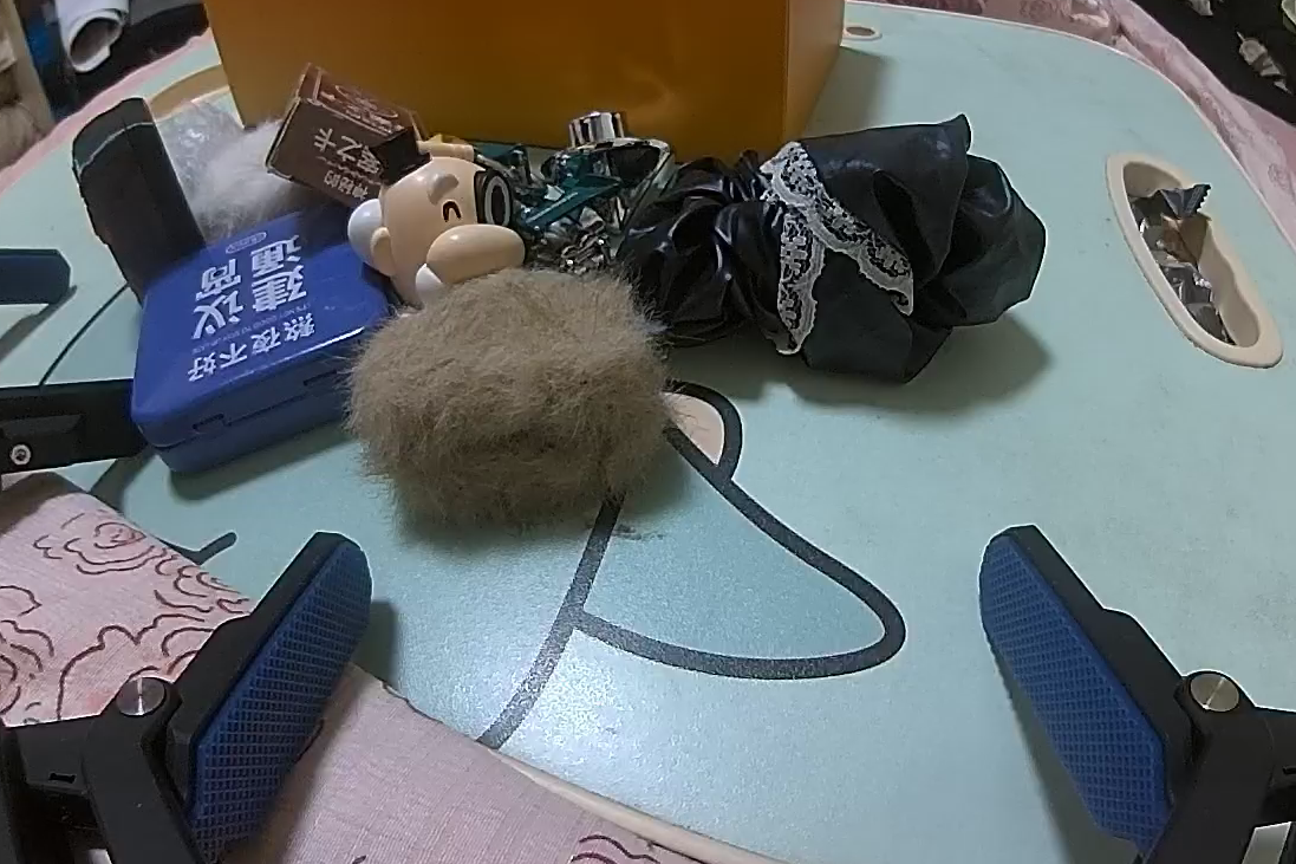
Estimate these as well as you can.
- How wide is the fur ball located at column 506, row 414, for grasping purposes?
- Just about 5.5 centimetres.
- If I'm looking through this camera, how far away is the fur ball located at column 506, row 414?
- I'd estimate 11.3 centimetres.
